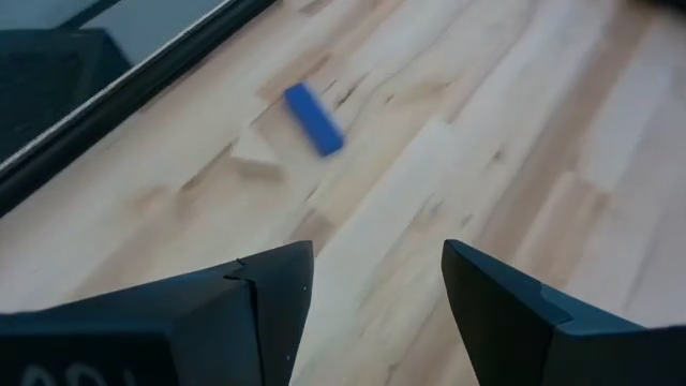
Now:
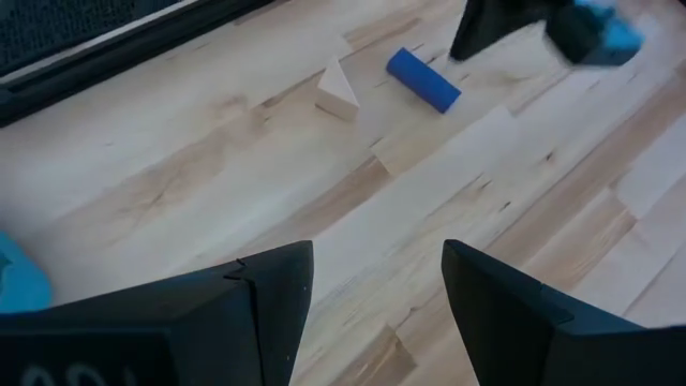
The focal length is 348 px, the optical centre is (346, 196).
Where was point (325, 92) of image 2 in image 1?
[242, 159]
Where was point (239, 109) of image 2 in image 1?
[161, 199]
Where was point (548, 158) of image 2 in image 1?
[497, 157]
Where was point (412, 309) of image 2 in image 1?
[391, 366]
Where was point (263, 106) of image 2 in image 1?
[185, 190]
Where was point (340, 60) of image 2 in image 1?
[253, 122]
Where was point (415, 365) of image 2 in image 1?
out of view
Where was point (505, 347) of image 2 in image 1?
on the gripper
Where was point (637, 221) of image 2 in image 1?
[608, 197]
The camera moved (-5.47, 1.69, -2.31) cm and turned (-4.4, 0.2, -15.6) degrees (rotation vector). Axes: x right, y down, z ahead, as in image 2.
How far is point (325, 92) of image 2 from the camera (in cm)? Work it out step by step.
Match in image 1: (242, 159)
Lens distortion: small
Without the rotation = (242, 159) rotated by (4.4, -0.2, 15.6) degrees = (257, 105)
Disparity in x = 257 - 325 = -68 px
Pixels from centre = 257 - 346 = -89 px
Depth = (focal length * move right - pixels from centre * move ahead) / disparity = (348 * (-5.47) - (-89) * (-2.31)) / (-68) = (-1903.56 - 205.59) / (-68) = -2109.15 / (-68) = 31.0 cm
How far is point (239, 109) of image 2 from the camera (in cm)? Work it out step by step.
Match in image 1: (161, 199)
Lens distortion: small
Without the rotation = (161, 199) rotated by (4.4, -0.2, 15.6) degrees = (168, 122)
Disparity in x = 168 - 239 = -71 px
Pixels from centre = 168 - 346 = -178 px
Depth = (focal length * move right - pixels from centre * move ahead) / disparity = (348 * (-5.47) - (-178) * (-2.31)) / (-71) = (-1903.56 - 411.18) / (-71) = -2314.74 / (-71) = 32.6 cm
